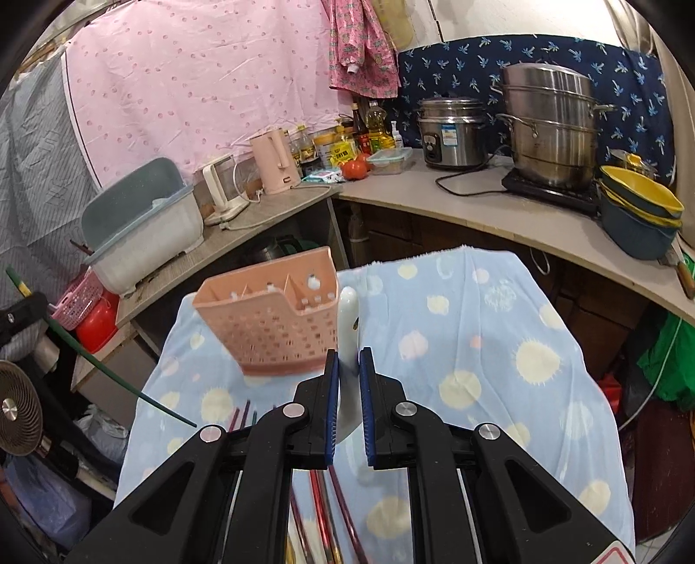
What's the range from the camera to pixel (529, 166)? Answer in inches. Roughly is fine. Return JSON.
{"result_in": 21}
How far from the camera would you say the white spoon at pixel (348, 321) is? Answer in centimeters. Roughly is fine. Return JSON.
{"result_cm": 11}
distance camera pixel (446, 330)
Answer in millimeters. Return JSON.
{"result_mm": 354}
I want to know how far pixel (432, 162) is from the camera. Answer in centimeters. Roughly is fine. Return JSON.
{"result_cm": 84}
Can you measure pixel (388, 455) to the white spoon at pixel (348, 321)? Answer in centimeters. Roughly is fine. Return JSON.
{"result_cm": 6}
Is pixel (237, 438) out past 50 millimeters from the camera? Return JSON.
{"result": true}
